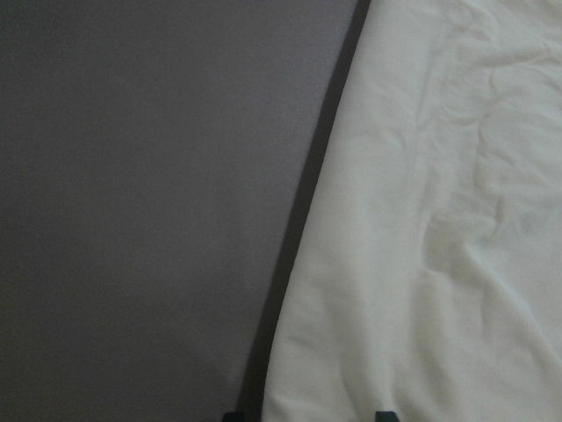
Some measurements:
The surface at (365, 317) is 1.9 cm above the tabletop.
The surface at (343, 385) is 1.8 cm above the tabletop.
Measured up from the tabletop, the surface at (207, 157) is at 0.0 cm.
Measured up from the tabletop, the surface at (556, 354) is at 2.1 cm.
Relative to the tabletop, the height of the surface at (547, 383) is 2.0 cm.
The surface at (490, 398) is 1.7 cm above the tabletop.
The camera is 16.1 cm above the tabletop.
